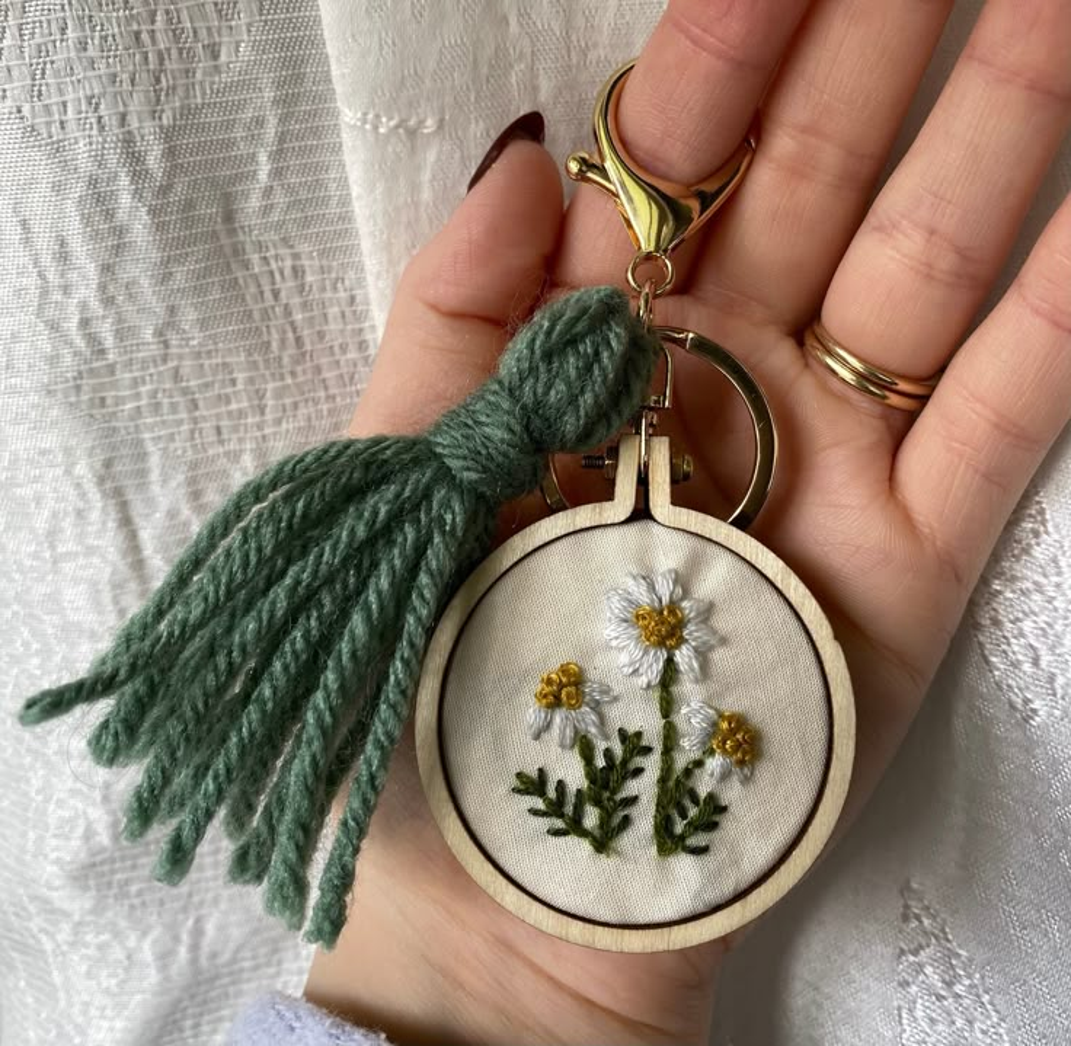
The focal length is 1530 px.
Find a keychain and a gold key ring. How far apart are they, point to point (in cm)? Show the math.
Keychain: at (530, 669), depth ≈ 19.9 cm
Gold key ring: at (750, 403), depth ≈ 20.8 cm
Offset in the image plane ≈ 4.6 cm
Depth offset = 20.8 - 19.9 = 0.9 cm
Total distance = sqrt(offset in the image plane^2 + depth offset^2) = sqrt(4.6^2 + 0.9^2) = 4.7 cm
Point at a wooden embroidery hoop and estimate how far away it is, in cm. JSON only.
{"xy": [796, 603], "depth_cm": 20.1}
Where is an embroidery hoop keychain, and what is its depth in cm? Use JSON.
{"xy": [642, 667], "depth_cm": 19.7}
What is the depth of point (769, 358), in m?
0.218
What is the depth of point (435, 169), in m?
0.223
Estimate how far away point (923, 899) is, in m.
0.233
